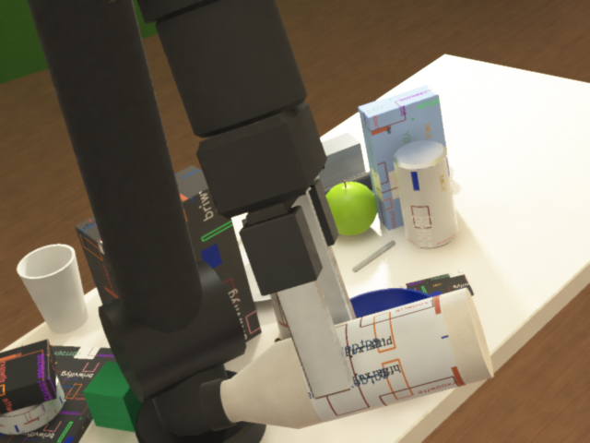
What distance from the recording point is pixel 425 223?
137.7cm

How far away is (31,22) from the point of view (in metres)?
4.64

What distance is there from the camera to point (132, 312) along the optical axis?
3.479 ft

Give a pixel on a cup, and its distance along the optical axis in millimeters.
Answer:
(56, 287), 1356 millimeters

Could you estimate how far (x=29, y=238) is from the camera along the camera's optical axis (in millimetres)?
3552

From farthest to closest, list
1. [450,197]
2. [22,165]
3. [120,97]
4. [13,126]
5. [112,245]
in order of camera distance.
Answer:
1. [13,126]
2. [22,165]
3. [450,197]
4. [112,245]
5. [120,97]

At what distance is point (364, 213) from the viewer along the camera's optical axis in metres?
1.43

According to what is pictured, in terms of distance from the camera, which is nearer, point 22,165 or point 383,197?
point 383,197

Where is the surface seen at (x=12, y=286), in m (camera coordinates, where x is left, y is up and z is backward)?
(0.838, -0.193, -3.329)

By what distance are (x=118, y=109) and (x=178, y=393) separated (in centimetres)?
32.9

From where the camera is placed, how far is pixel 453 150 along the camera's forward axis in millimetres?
1595

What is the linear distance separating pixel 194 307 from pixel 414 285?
361 millimetres

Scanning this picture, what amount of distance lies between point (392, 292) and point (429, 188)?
0.15 metres

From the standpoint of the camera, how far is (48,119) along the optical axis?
430.5 cm

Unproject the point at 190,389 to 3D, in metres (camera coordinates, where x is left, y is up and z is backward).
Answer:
(0.103, -0.165, -1.110)

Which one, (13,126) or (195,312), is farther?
(13,126)

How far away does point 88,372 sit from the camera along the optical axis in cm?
130.6

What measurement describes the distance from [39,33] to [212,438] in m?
0.46

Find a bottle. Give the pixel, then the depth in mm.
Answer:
[375,363], 640 mm
